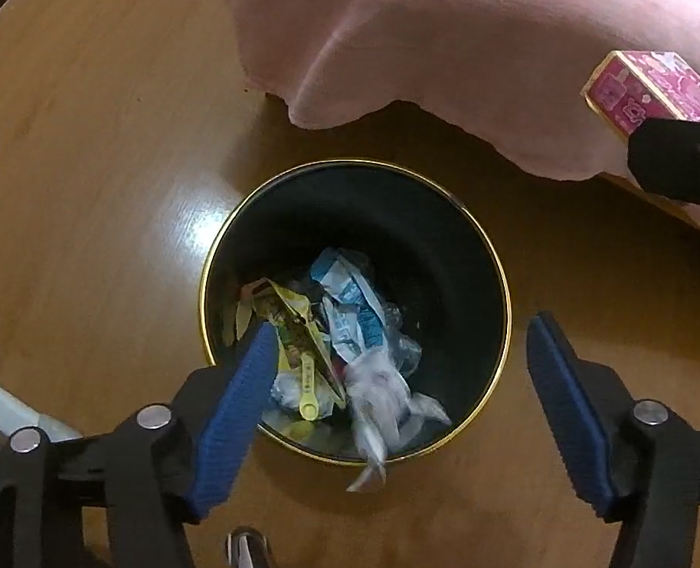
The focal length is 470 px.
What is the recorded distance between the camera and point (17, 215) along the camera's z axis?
0.518 meters

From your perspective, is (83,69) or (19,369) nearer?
(19,369)

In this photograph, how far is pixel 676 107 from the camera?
8.9 cm

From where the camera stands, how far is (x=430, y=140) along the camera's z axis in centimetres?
65.6

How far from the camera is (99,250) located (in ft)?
1.759

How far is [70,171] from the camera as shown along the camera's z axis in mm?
544

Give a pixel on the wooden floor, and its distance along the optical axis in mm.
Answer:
(50, 106), 553 mm

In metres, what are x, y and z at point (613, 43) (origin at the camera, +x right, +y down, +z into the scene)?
(0.183, -0.163, 0.258)

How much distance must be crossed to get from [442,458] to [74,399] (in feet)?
1.515

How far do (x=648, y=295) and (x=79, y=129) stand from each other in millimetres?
923

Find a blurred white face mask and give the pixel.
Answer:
(383, 407)

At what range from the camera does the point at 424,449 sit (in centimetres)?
33.8

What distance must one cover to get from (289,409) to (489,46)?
15.53 inches

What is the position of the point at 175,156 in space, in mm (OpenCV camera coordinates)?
(-234, -160, 578)

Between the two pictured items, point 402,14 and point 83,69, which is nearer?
point 402,14

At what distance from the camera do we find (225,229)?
334 millimetres

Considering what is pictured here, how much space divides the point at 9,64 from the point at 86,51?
0.147m

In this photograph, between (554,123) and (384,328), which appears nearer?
(554,123)

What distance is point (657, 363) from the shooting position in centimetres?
65.9
